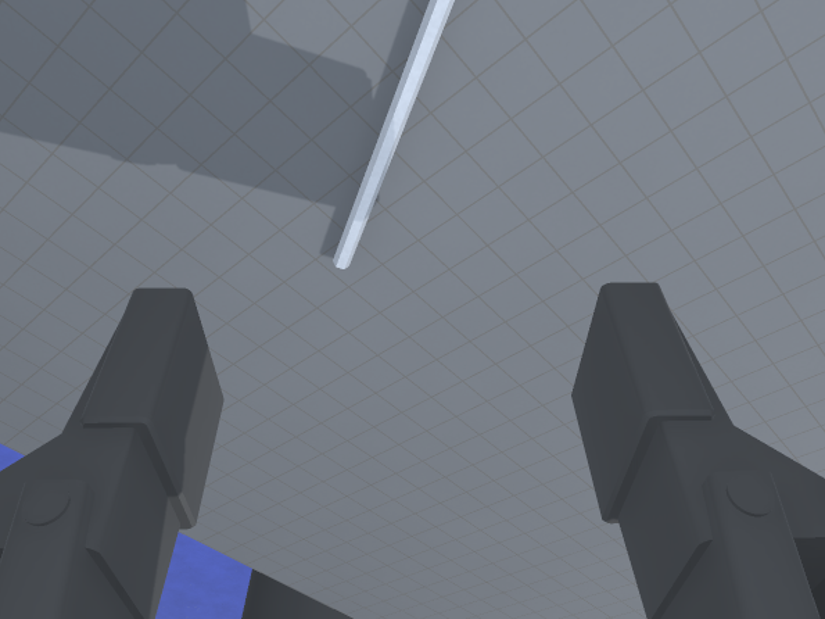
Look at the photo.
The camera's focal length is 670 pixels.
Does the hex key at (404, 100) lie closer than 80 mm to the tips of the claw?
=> yep
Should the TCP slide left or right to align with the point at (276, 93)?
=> left
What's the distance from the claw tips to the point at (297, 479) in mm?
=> 113 mm
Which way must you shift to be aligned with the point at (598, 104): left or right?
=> right
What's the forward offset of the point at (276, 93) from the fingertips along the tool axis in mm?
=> 41 mm
